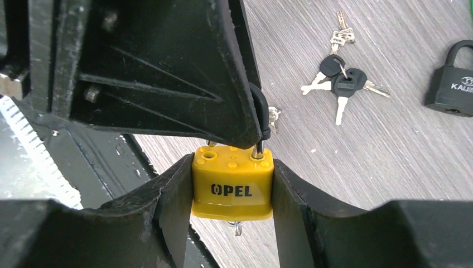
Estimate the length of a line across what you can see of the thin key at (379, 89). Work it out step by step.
True span: about 3.4 cm
Endpoints: (365, 84), (390, 93)
Span in the image = sqrt((390 - 365)^2 + (93 - 84)^2) = 27 px
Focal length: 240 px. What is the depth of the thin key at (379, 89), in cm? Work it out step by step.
Depth = focal length * true span / span in the image = 240 * 3.4 / 27 = 30.2 cm
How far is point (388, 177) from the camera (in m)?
0.309
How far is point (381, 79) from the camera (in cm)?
30.8
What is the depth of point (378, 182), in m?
0.310
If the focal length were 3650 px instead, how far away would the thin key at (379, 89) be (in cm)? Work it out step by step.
Depth = focal length * true span / span in the image = 3650 * 3.4 / 27 = 459.6 cm
